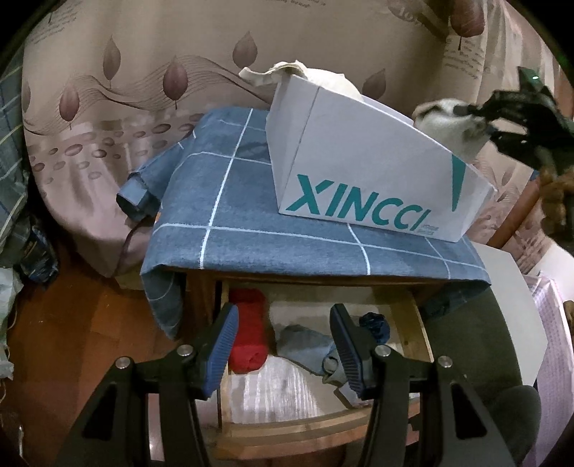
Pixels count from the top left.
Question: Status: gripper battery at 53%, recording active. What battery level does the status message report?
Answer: The gripper battery is at 53%.

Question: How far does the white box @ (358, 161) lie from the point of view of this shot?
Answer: About 0.162 m.

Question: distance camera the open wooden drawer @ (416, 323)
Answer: About 0.362 m.

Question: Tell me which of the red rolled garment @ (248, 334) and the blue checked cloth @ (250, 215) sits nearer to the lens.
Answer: The blue checked cloth.

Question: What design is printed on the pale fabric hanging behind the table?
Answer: Brown leaf shapes on stems

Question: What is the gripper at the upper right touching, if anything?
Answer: It appears to be holding a pale, blurry piece of cloth over the white box.

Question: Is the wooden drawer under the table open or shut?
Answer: The wooden drawer is open.

